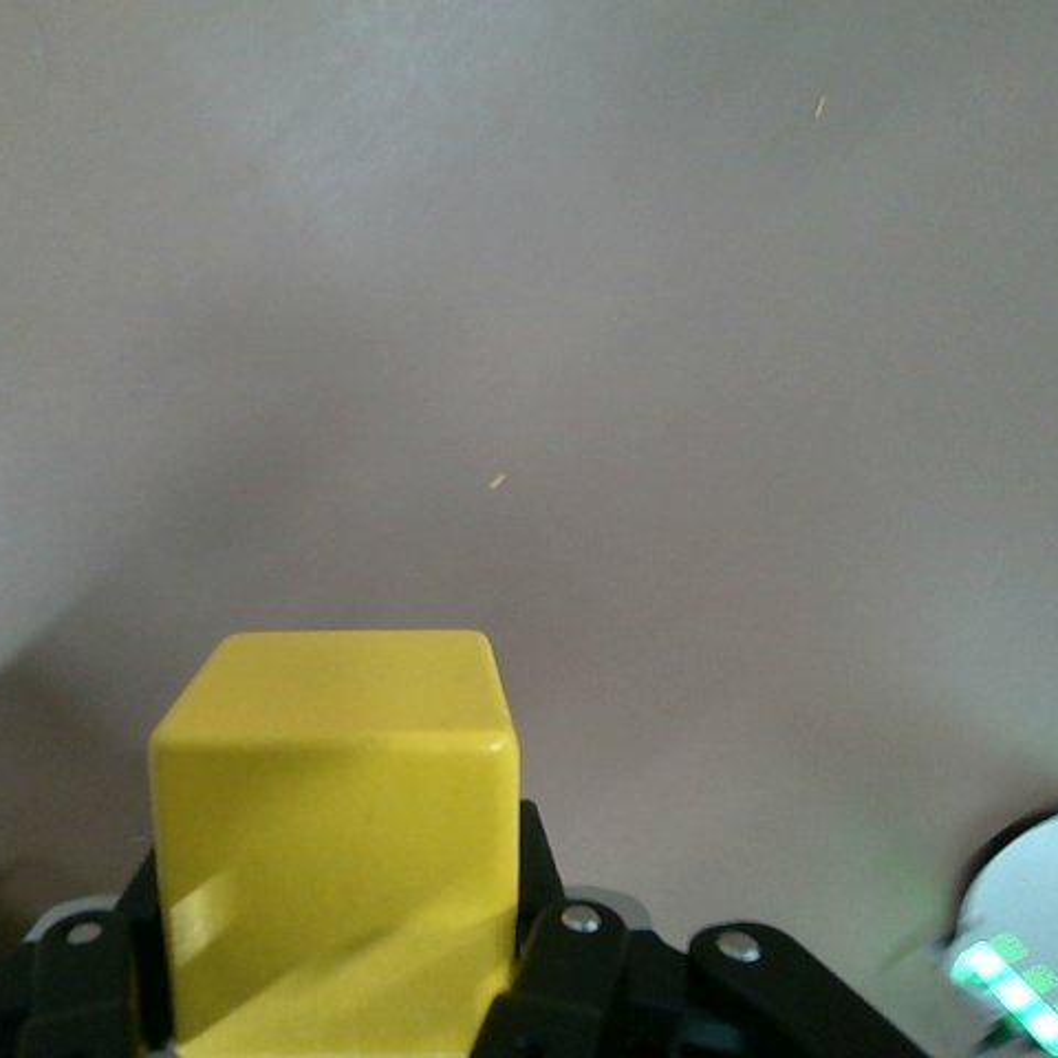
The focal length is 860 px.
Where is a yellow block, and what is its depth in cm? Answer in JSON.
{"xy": [333, 770], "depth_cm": 11.1}
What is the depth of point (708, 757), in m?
0.544
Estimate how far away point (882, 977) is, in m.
0.627
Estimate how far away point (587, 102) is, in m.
0.405
